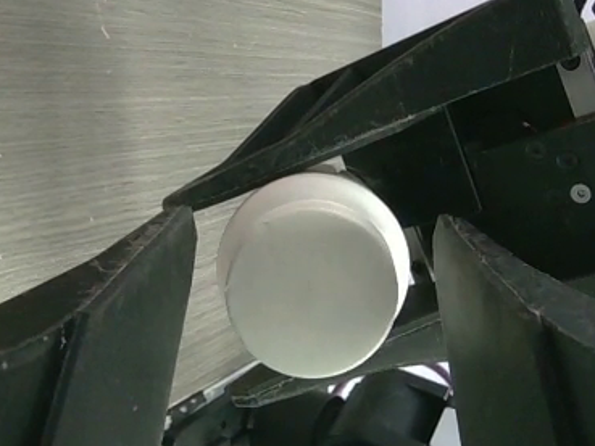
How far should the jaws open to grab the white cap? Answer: Close to 0.04m.
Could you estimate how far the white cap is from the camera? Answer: It's about 0.14m away.
